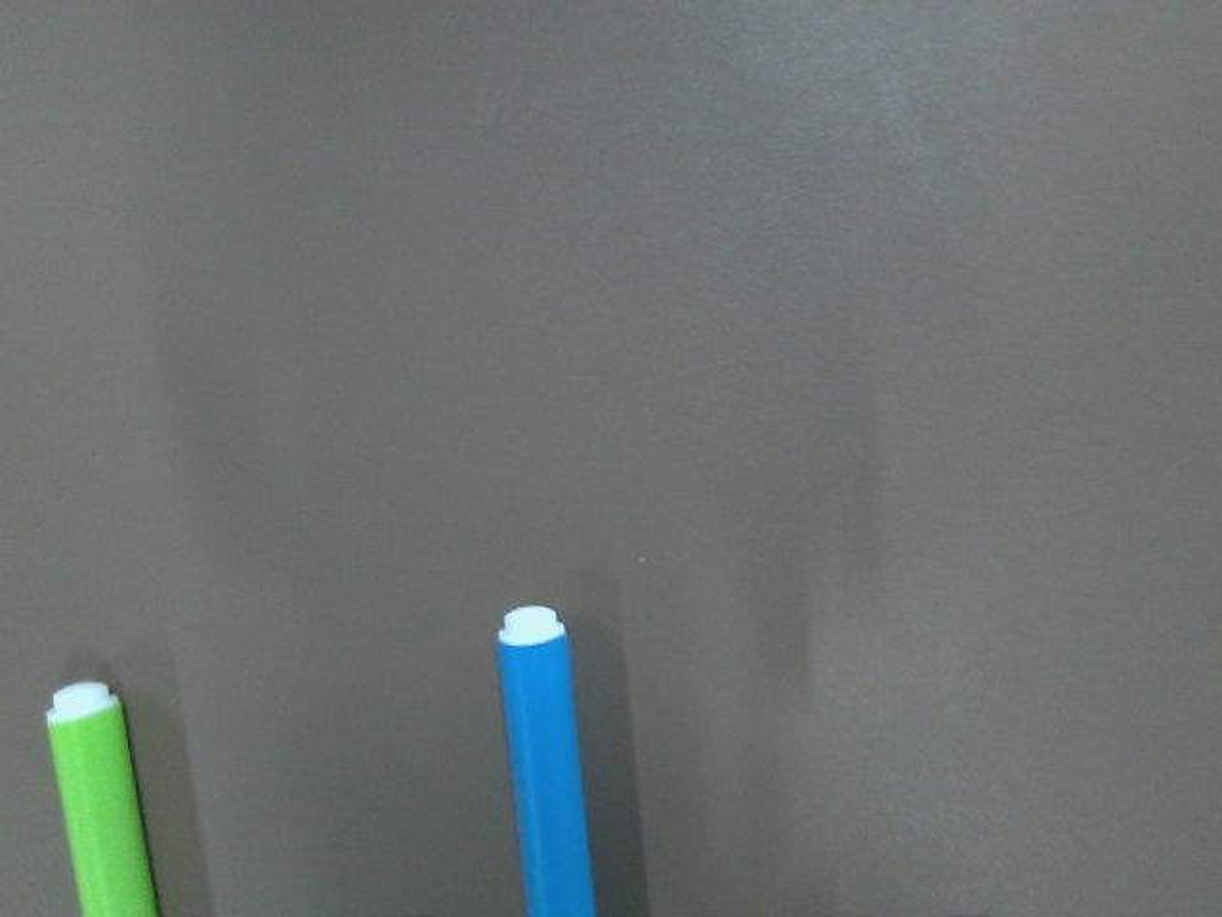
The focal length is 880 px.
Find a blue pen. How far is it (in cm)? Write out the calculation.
Pixel: (531, 648)
Edges: (513, 765), (580, 759)
Apparent span = √((580 − 513)² + (765 − 759)²) = 67 px
True span ≈ 1.5 cm
Depth = focal length × true span / apparent span = 880 × 1.5 / 67 = 19.7 cm
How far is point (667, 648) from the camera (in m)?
0.211
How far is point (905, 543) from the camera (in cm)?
20.6
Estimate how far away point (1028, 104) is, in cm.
20.2
